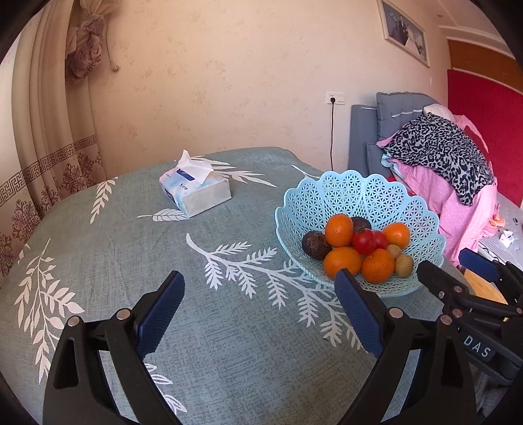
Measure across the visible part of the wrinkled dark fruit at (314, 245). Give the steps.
Physical size ~ 3.1 cm
Opposite edges: (307, 255), (324, 234)
Size in the image = sqrt((324 - 307)**2 + (255 - 234)**2) = 27 px
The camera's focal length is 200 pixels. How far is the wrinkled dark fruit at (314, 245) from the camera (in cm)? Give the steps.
Distance = focal length * physical size / size in the image = 200 * 3.1 / 27 = 23.0 cm
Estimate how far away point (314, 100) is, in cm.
115.1
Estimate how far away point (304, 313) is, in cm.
18.0
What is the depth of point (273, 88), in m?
1.031
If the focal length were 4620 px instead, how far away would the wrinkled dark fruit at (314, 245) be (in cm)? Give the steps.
Distance = focal length * physical size / size in the image = 4620 * 3.1 / 27 = 530.4 cm
